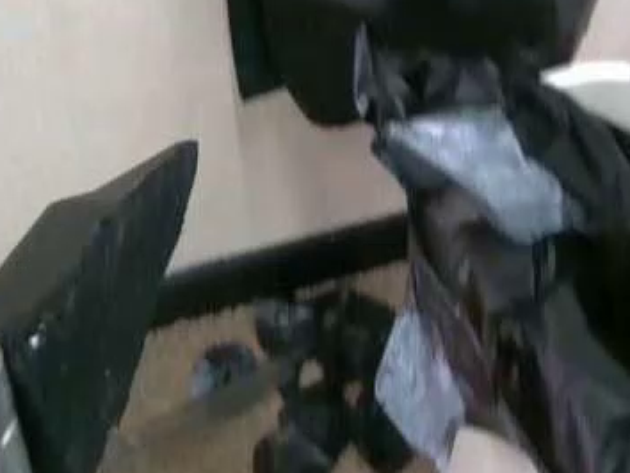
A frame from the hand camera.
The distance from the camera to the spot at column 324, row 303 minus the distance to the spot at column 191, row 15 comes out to 0.17 metres.
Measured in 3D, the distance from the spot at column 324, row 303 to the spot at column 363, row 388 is 0.08 metres.
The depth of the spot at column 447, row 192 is 0.25 metres.
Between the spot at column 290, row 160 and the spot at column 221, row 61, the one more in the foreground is the spot at column 221, row 61.
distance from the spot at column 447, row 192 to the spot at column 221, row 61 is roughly 0.25 metres
